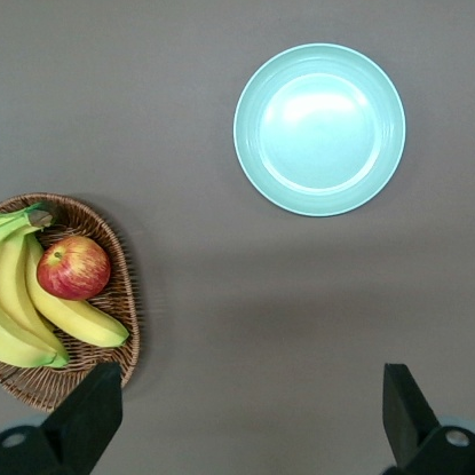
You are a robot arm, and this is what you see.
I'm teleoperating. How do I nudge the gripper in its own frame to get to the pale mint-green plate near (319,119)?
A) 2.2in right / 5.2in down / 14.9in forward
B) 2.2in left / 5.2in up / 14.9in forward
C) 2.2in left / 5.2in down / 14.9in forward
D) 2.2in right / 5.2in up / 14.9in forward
D) 2.2in right / 5.2in up / 14.9in forward
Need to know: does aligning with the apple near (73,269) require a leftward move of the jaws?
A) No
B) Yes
B) Yes
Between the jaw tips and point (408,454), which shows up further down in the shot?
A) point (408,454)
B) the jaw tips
A) point (408,454)
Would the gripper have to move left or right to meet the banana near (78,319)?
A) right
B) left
B) left
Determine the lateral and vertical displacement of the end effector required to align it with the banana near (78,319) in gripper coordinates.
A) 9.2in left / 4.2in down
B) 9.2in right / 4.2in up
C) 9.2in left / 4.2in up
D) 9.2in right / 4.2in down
A) 9.2in left / 4.2in down
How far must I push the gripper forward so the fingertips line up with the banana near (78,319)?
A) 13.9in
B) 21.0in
A) 13.9in
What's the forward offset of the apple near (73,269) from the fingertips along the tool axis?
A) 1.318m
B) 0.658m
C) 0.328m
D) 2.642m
C) 0.328m
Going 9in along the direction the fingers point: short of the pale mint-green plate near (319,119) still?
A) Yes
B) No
A) Yes
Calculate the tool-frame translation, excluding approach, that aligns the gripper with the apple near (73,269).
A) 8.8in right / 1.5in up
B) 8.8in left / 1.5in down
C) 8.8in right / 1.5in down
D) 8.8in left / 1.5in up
B) 8.8in left / 1.5in down
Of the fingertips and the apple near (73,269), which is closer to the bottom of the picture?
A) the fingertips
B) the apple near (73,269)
A) the fingertips
